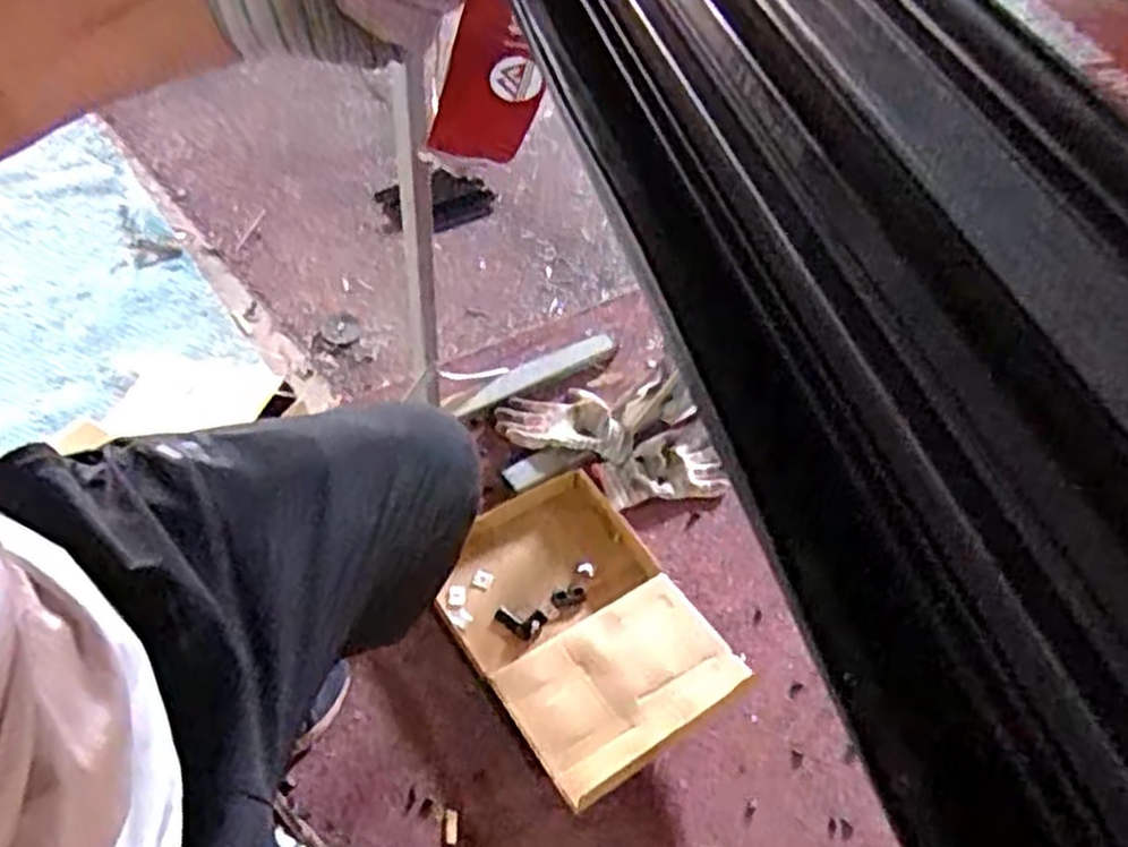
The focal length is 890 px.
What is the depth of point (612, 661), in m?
1.030
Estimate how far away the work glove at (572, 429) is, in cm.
127.7
